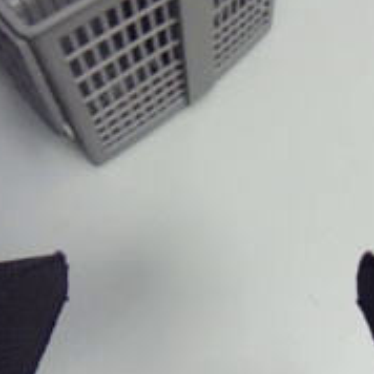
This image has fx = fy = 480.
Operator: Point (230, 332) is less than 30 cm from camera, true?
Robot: yep
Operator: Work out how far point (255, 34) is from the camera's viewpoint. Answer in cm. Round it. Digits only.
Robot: 28
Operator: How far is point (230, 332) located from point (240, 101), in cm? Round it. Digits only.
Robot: 13
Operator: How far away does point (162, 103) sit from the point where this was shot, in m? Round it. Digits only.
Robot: 0.25
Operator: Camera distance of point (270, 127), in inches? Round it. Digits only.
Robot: 11
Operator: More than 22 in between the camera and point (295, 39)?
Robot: nope
